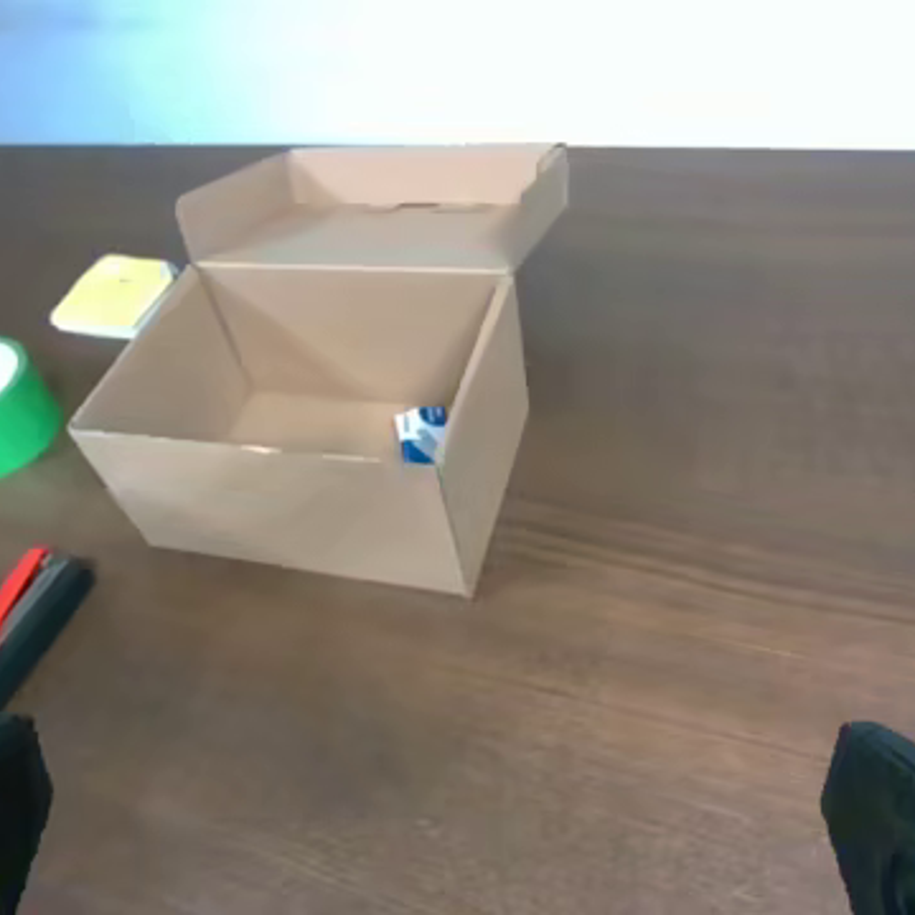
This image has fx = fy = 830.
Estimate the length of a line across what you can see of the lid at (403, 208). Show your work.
Physical span: about 22.5 cm
Edges: (179, 208), (560, 208)
Apparent span = 560 - 179 = 381 px
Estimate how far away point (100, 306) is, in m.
0.63
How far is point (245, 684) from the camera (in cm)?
40.2
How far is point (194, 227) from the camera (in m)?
0.49
